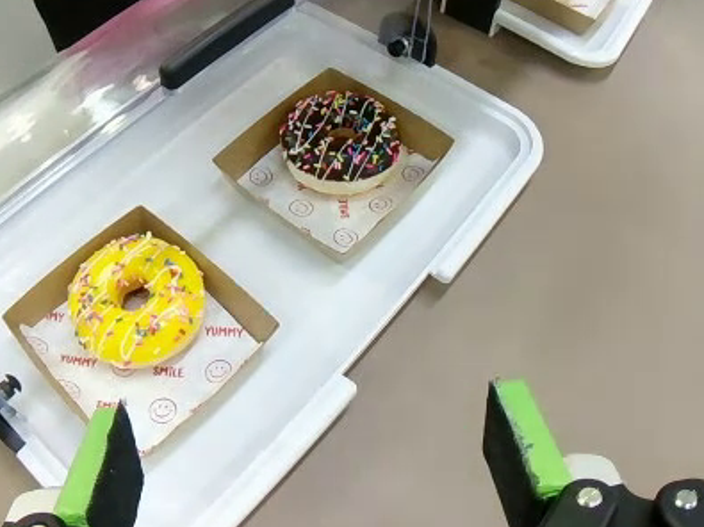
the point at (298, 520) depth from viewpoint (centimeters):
38
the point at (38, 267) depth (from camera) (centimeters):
45
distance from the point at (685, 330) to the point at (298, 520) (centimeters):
33
